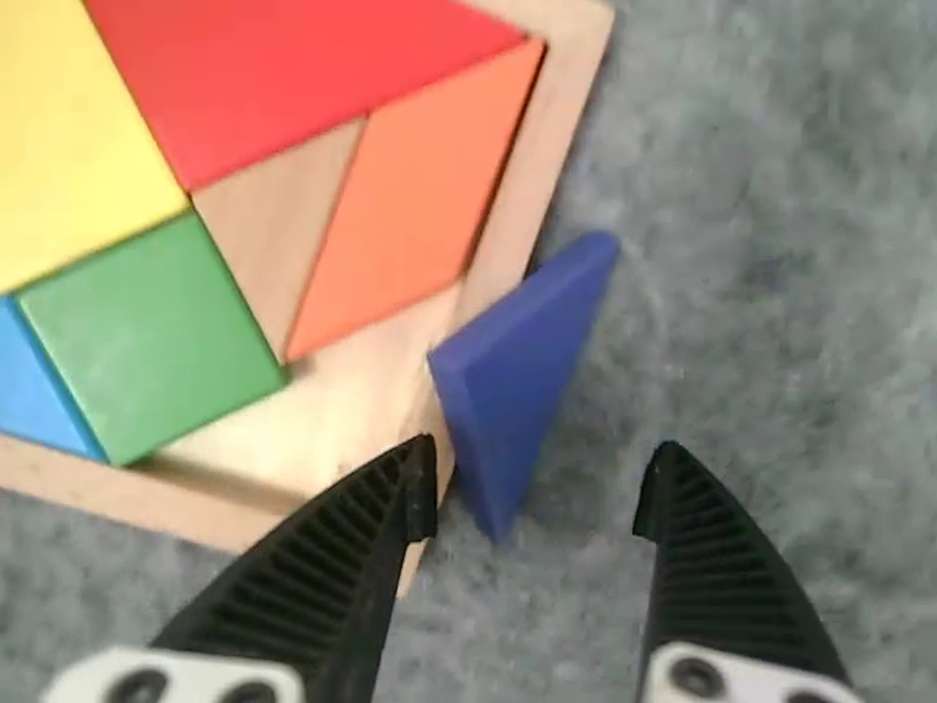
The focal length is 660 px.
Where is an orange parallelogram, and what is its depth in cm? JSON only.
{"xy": [425, 172], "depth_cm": 13.0}
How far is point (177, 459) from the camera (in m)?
0.14
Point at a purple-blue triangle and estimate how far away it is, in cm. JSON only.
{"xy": [502, 372], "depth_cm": 12.8}
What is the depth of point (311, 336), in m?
0.13
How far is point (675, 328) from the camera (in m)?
0.15
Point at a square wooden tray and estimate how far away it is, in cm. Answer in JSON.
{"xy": [362, 396], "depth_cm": 13.8}
